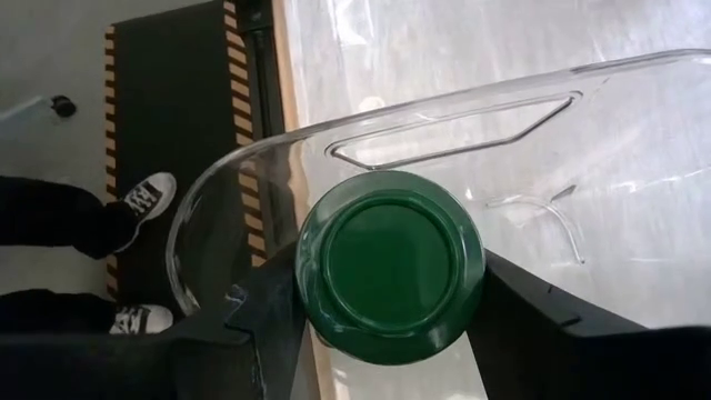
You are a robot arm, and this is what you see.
Prompt: the green lid at [391, 253] how wide
Response: 4.4 cm.

